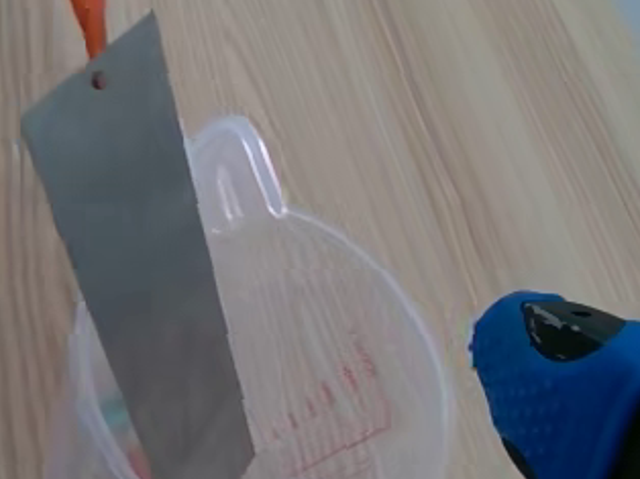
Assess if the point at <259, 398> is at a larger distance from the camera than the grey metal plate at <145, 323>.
Yes
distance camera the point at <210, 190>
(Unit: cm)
20.8 cm
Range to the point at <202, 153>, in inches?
8.5 in
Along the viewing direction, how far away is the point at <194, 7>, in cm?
35.9 cm
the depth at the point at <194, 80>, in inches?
13.3 in
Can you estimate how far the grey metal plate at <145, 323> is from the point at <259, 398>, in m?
0.077 m
